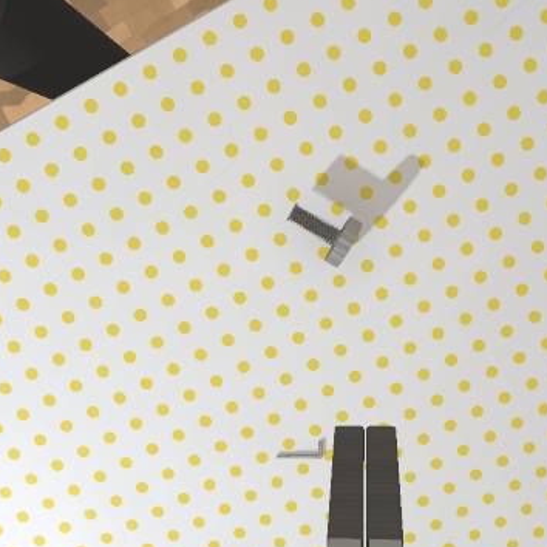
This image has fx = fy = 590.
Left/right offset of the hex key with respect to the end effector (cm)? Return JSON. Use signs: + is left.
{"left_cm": 4.9}
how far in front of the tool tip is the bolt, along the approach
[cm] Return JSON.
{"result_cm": 29.5}
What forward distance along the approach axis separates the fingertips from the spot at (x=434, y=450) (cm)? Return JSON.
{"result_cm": 26.8}
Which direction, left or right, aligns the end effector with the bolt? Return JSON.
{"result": "left"}
